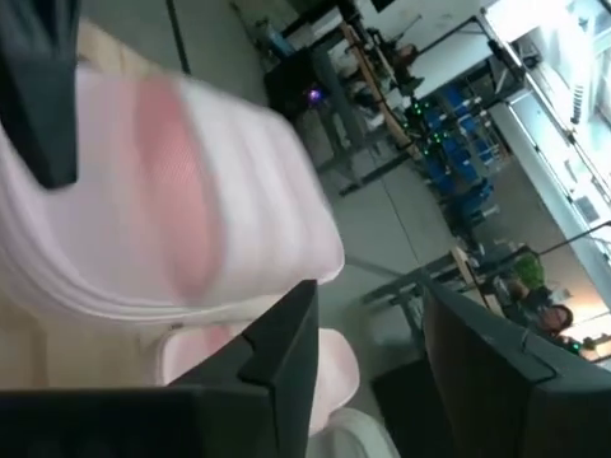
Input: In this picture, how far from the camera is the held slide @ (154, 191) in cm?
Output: ~14 centimeters
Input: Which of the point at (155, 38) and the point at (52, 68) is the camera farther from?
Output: the point at (155, 38)
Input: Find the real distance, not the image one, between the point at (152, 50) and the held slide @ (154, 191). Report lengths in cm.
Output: ~267 centimeters
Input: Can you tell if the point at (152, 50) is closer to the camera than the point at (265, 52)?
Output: yes
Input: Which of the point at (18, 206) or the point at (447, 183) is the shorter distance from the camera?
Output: the point at (18, 206)
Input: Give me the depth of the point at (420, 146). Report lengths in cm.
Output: ~362 centimeters
